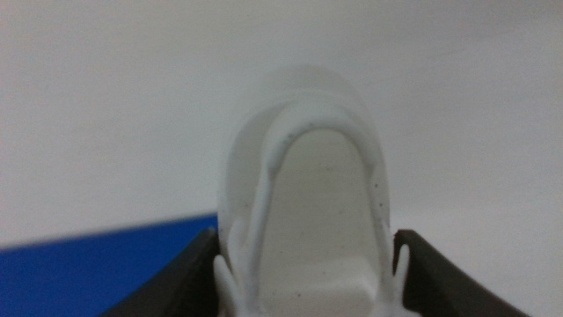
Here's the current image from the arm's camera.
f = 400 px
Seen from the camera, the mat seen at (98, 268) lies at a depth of 0.213 m.
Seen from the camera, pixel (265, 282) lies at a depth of 0.115 m.
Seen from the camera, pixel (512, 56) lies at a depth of 0.211 m.
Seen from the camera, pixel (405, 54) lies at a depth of 0.212 m.
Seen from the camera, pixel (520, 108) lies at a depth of 0.210 m.
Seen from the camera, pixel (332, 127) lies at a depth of 0.211 m.
